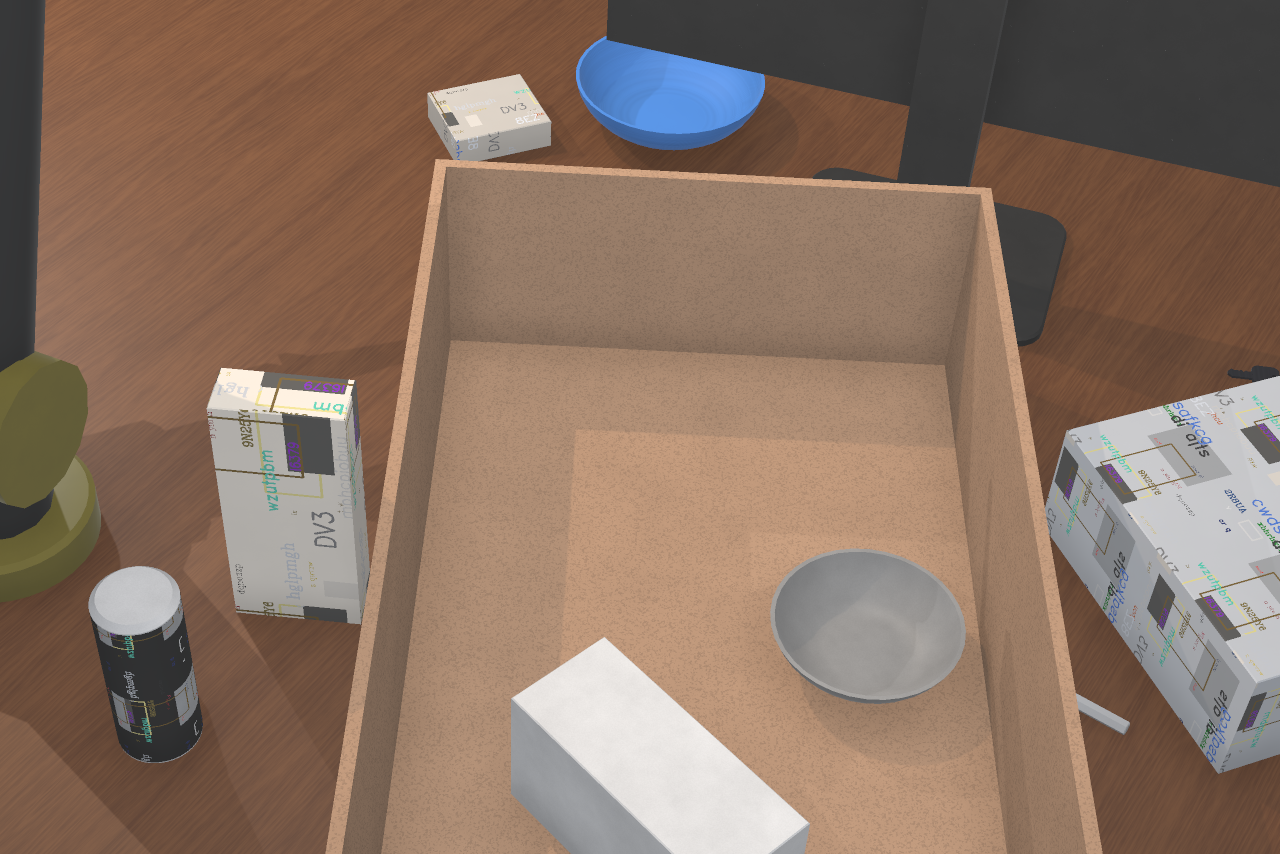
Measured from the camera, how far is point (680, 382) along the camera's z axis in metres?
1.516

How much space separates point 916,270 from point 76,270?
661 millimetres

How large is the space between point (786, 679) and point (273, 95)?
76.5cm

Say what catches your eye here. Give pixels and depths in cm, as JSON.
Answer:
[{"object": "bowl", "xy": [867, 625], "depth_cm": 134.7}]

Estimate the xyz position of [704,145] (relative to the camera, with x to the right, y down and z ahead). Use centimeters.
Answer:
(5.5, -24.1, 170.3)

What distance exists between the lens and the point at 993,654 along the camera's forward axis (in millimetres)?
1299

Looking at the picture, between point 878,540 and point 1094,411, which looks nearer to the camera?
point 878,540

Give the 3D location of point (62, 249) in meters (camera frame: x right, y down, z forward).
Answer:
(-0.464, -0.142, 1.597)

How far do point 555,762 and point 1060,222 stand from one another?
2.474 feet

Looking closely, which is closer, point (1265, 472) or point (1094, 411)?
point (1265, 472)

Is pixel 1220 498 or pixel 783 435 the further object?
pixel 783 435

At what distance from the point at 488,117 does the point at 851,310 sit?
394 millimetres

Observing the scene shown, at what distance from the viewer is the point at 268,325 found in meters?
1.544

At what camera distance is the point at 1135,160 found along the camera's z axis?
175.1 cm

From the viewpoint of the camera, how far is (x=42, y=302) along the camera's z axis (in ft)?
5.086

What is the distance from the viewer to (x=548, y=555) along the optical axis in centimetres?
138.4

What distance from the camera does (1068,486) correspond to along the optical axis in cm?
138.2

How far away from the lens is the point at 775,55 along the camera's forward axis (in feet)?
5.075
